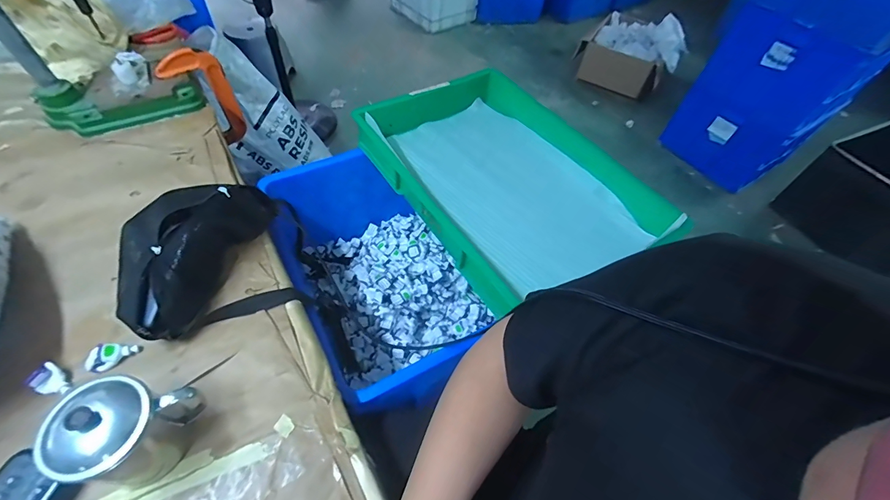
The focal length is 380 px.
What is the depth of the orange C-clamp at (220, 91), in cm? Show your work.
Edge pixels: (164, 57), (245, 133)
True span ≈ 25.3 cm
Span in the image = √((245 - 164)² + (133 - 57)²) = 111 px
Depth = focal length × true span / span in the image = 380 × 25.3 / 111 = 86.6 cm
